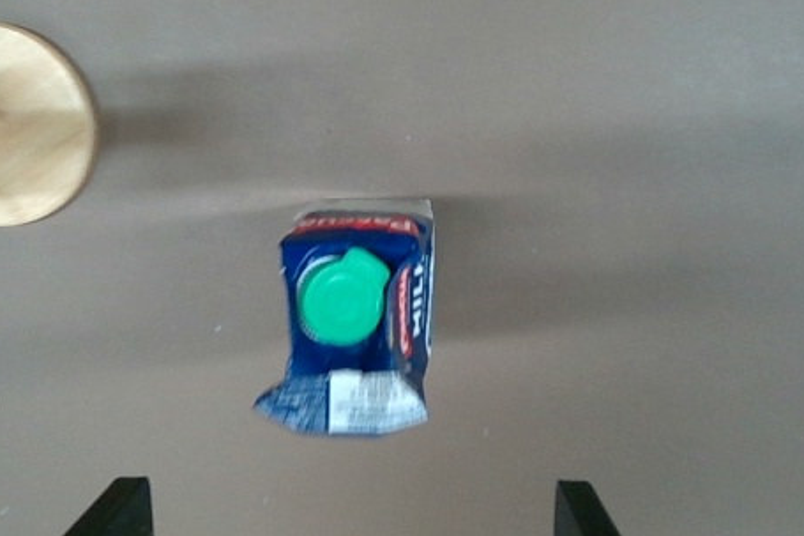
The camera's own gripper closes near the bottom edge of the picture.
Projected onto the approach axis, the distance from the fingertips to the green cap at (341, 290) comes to nine centimetres.
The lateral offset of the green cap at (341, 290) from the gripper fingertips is one centimetre to the left.
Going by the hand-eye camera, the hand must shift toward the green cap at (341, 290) up.
